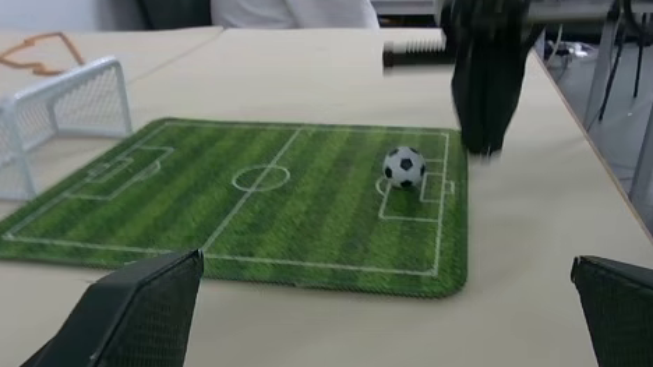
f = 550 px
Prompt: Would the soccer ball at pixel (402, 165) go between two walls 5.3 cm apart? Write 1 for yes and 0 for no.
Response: 1

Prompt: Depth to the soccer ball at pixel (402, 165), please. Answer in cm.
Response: 30.1

